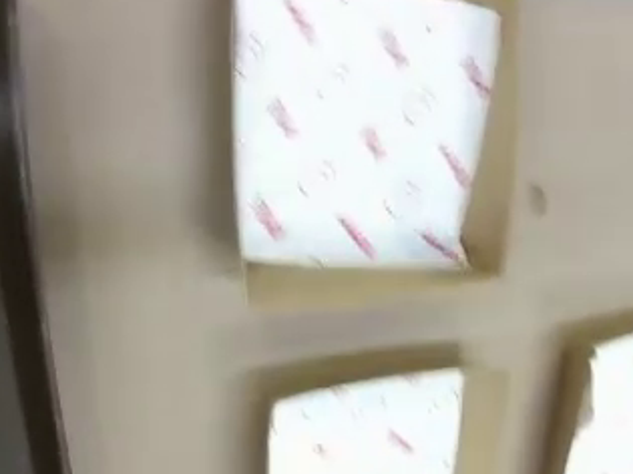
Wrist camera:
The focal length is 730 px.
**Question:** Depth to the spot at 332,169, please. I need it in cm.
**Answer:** 32.9 cm.

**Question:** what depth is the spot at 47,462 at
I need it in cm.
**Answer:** It's about 31.1 cm away.

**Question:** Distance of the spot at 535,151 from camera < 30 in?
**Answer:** Yes.

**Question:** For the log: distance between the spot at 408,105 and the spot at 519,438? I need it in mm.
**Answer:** ~213 mm

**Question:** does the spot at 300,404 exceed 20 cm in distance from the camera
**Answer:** Yes.

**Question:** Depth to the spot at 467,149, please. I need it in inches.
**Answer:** I'd estimate 13.9 in.

